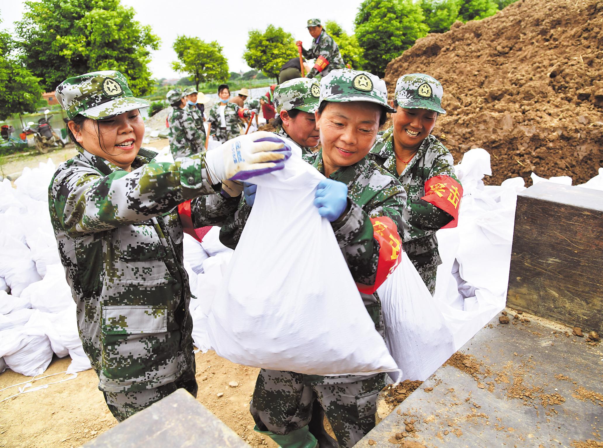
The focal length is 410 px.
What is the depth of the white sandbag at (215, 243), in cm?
400.0
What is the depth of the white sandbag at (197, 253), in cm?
391.4
